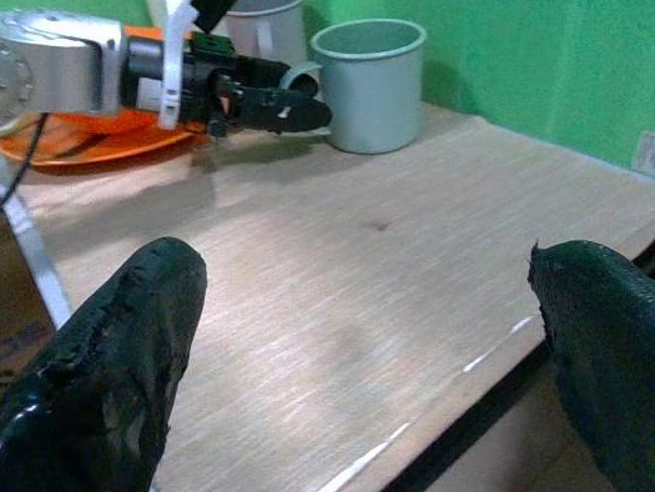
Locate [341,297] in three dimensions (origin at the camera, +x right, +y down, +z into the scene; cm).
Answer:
(0.7, 2.7, 26.2)

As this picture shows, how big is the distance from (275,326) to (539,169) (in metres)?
0.211

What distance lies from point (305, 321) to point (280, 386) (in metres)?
0.038

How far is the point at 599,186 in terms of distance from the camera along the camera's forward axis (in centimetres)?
31.3

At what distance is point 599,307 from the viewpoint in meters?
0.076

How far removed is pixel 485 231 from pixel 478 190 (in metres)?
0.045

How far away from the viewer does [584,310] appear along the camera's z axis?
3.16 inches

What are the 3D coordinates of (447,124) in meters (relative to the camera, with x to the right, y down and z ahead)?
(0.097, -0.098, 0.402)

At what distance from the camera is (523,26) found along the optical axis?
342 millimetres

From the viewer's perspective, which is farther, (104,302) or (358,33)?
(358,33)

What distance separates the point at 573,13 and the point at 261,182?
23.4 centimetres

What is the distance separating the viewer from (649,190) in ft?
0.994

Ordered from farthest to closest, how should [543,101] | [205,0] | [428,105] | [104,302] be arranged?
[428,105] → [543,101] → [205,0] → [104,302]

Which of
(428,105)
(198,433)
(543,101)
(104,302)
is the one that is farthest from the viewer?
(428,105)

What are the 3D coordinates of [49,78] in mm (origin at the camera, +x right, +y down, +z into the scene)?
(-158, -96, 284)

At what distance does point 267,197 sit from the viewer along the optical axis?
1.131 feet

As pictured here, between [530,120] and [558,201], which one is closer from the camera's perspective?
[558,201]

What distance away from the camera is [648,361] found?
65 millimetres

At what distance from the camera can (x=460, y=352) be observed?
0.226 meters

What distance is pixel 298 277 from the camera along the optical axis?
10.91 inches

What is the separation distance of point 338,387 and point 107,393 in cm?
16.5

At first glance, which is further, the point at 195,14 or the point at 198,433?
the point at 195,14

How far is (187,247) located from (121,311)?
26 millimetres
